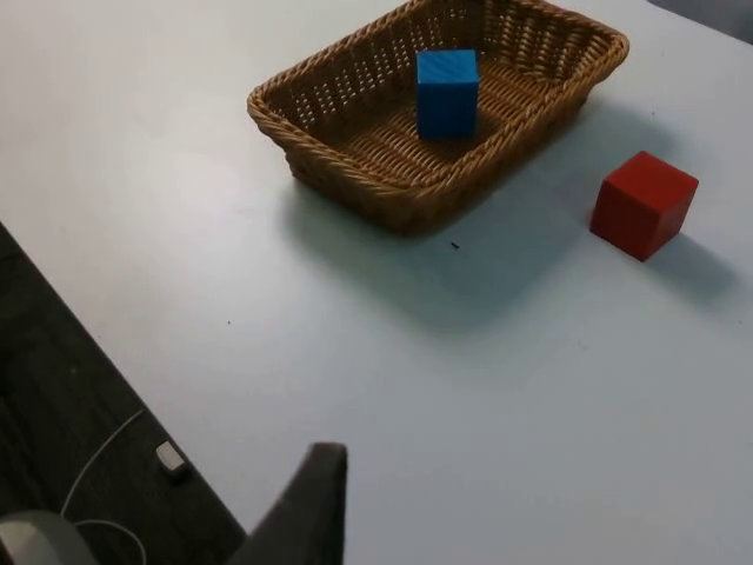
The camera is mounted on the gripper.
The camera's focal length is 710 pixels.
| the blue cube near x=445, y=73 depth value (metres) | 0.593 |
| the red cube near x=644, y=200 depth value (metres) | 0.508 |
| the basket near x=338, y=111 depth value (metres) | 0.635 |
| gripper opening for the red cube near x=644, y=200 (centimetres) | 6.9 |
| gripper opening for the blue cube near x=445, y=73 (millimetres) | 50 |
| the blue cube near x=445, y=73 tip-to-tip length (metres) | 0.071 |
